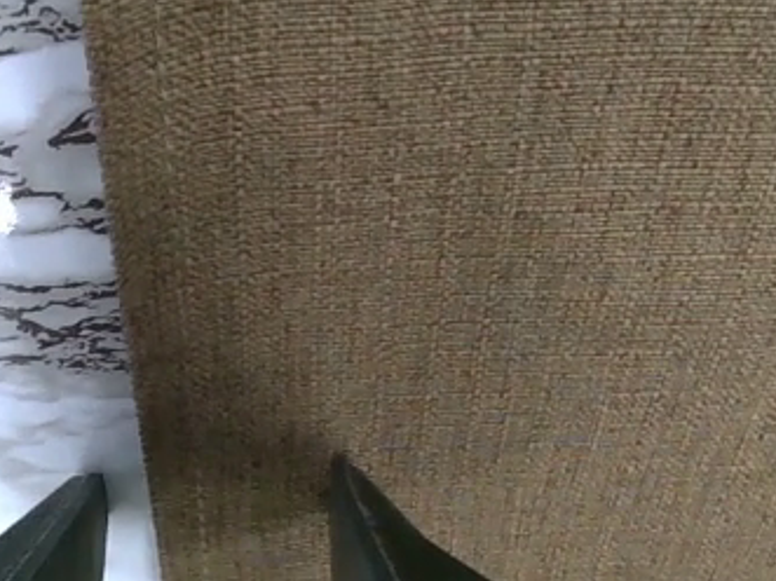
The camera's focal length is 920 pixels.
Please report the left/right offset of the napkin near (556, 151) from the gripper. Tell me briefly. Estimate: 45 mm to the right.
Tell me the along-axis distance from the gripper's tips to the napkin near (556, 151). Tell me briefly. Still 16 mm.
